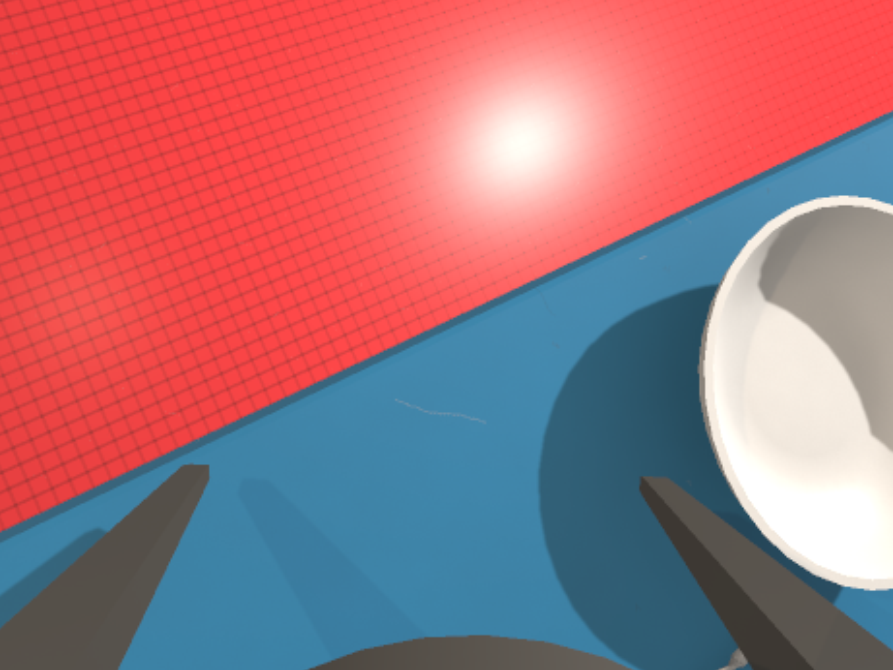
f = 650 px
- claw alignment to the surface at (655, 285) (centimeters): right: 8.0; up: 3.5
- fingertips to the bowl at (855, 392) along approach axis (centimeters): 6.7
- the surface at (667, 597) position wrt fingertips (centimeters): right: 7.9; down: 5.8; forward: 3.3
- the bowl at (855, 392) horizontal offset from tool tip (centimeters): right: 15.2
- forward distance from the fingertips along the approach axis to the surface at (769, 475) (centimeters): 4.8
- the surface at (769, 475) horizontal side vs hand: right
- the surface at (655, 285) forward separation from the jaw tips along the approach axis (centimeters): 6.4
